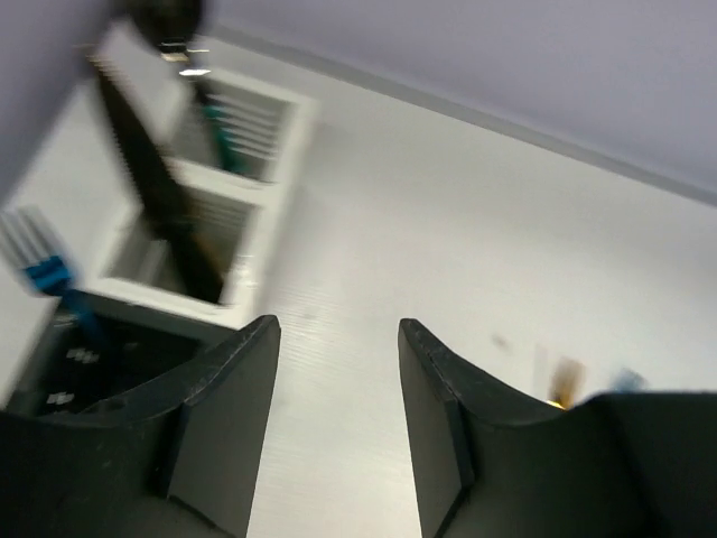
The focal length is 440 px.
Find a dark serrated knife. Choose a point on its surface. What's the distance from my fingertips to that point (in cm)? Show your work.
Where the fingertips would meet: pixel (337, 325), depth ≈ 14.9 cm
Dark serrated knife: pixel (170, 218), depth ≈ 29.4 cm
Ahead = object depth - fingertip depth = 29.4 - 14.9 = 14.5 cm
Right of the fingertips ≈ -11.8 cm
Down from the fingertips ≈ -5.6 cm
Straight-line distance = √(ahead² + right² + down²) = √(14.5² + (-11.8)² + (-5.6)²) = 19.5 cm
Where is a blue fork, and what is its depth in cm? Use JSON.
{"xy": [30, 247], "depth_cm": 22.9}
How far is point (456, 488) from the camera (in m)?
0.070
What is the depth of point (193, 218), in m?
0.303
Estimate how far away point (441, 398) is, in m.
0.081
